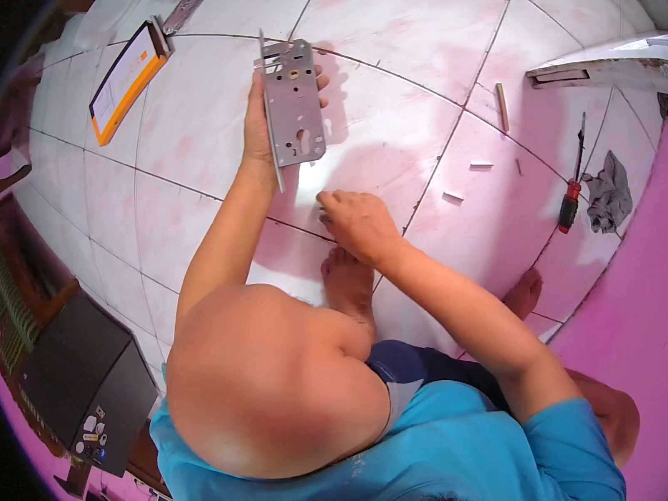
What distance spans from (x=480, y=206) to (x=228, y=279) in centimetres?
41.0

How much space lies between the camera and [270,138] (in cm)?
29.7

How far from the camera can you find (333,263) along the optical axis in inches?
18.23

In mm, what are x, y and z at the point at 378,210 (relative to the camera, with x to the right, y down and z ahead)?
(62, -57, 358)

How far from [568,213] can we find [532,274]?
6.28 inches

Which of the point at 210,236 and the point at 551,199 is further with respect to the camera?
the point at 551,199

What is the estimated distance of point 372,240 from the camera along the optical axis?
1.104 feet

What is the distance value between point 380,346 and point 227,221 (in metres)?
0.289

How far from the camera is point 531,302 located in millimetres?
442

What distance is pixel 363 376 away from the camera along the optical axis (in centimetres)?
17.7

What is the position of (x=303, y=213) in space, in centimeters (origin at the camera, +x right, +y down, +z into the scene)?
(-5.4, -6.5, 44.5)

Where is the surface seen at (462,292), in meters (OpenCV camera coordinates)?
(0.158, 0.054, 0.287)

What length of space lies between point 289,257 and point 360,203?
20.1 cm

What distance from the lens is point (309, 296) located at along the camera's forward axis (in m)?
0.521

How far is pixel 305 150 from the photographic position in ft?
1.007

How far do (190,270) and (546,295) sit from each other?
70.9 centimetres

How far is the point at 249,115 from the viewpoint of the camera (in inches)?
11.05

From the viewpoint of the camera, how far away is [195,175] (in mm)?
429

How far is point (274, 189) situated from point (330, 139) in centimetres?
11.9
